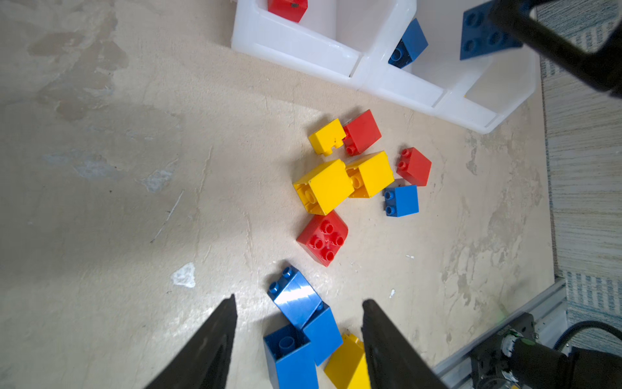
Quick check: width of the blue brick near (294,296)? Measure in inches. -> 1.6 in
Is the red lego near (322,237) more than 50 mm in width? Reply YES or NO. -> NO
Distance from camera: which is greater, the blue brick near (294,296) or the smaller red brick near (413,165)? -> the smaller red brick
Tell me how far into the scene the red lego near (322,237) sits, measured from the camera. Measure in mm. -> 199 mm
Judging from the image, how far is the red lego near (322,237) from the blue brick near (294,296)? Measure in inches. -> 2.1 in
